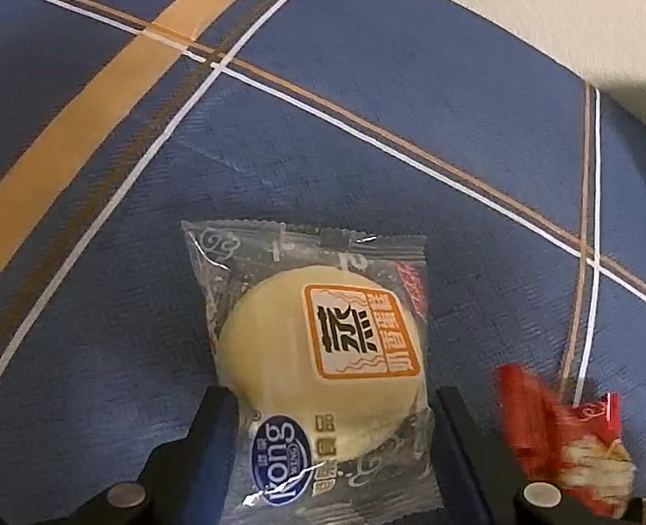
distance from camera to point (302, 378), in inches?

4.5 inches

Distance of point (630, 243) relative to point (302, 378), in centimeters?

22.2 centimeters

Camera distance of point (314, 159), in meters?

0.207 meters

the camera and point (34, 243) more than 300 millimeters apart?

No

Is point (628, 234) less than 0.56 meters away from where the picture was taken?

Yes

